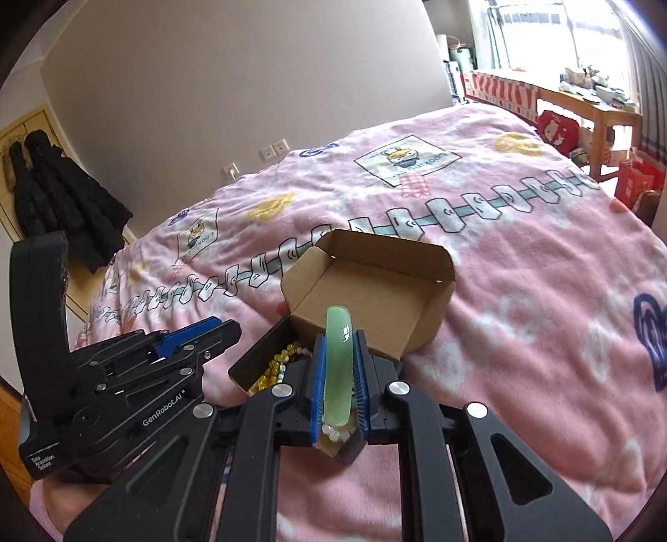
less depth (the point at column 253, row 376 vs the point at column 511, row 91): point at column 253, row 376
the point at column 360, row 75 depth estimate (inches): 46.7
camera-nearest of the point at column 438, row 267 and the point at column 312, row 217: point at column 438, row 267
the point at column 438, row 267–the point at column 511, row 91 distance (inches): 55.4
the point at column 341, row 299 depth (inches): 11.2
lens-to-point at column 441, row 394 distance (inches): 7.6
point-to-point distance the point at column 253, row 376–the point at column 441, row 394 (inches): 7.7
